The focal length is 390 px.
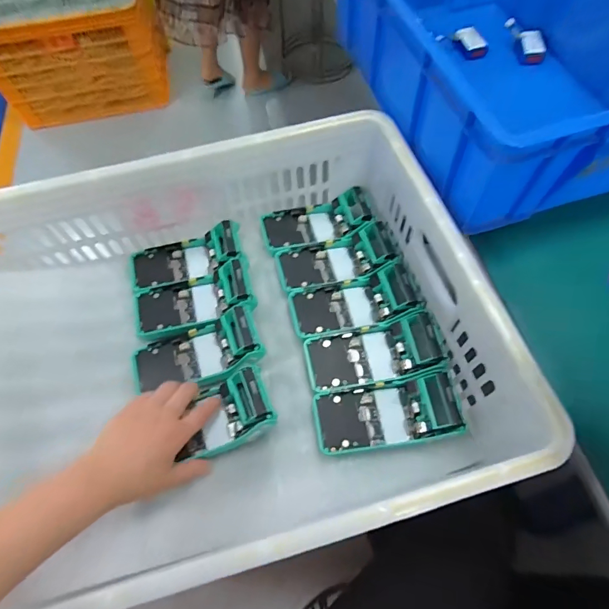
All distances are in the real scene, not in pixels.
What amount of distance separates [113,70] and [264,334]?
1.872 m

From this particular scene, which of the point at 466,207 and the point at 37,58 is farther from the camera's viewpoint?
the point at 37,58

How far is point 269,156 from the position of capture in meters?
0.520

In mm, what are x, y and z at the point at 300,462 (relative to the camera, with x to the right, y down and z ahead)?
(-4, 192, 475)

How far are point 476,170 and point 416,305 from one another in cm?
17.4

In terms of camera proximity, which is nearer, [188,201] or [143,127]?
[188,201]

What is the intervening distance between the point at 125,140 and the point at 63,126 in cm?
28.2

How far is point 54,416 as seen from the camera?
1.719ft

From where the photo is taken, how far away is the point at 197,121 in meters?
2.031

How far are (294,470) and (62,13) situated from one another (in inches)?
79.40

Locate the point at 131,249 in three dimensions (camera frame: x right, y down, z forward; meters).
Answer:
(-0.273, -0.086, 0.618)

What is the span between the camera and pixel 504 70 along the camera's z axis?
67.4 centimetres

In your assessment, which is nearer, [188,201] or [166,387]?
[166,387]

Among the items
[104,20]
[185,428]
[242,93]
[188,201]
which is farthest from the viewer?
[242,93]

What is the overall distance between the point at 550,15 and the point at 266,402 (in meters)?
0.764

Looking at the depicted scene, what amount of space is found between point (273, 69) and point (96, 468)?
1.927m

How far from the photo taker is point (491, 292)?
1.278ft

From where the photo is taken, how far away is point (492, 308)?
1.263 ft

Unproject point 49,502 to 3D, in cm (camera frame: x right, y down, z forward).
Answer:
(-21.1, 16.3, 32.4)

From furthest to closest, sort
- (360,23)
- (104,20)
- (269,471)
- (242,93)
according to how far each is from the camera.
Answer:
(242,93) → (104,20) → (360,23) → (269,471)

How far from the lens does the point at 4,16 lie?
1.565 meters

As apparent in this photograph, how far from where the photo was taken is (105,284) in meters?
0.588

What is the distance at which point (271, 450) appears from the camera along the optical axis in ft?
1.591
